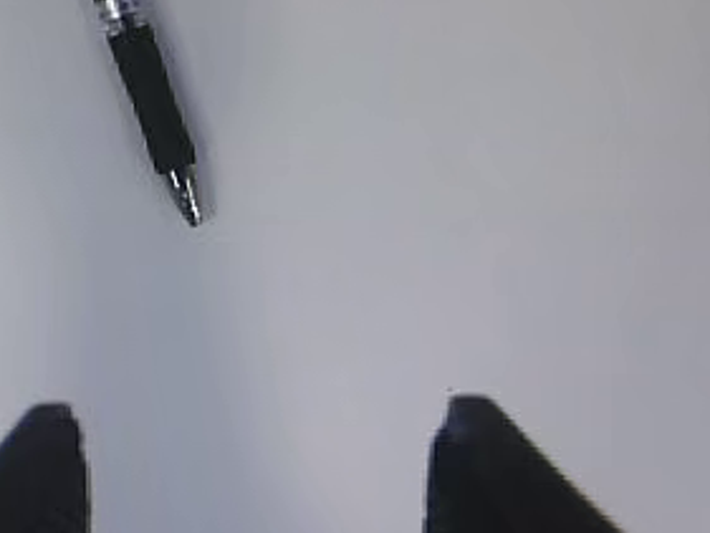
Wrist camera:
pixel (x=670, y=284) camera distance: 33.7 centimeters
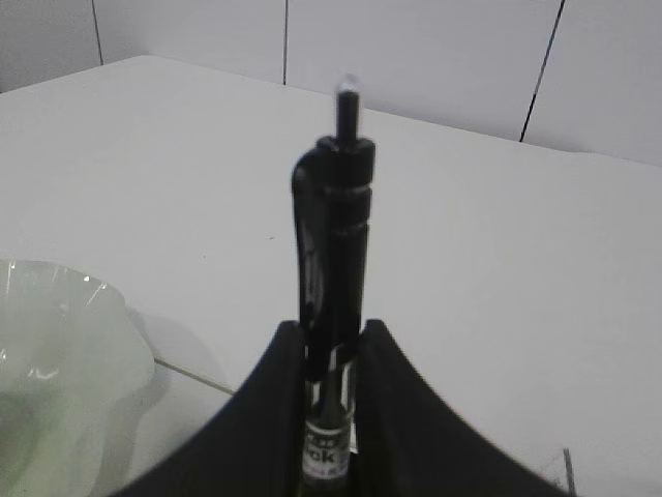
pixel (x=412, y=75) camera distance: 76.0 centimeters
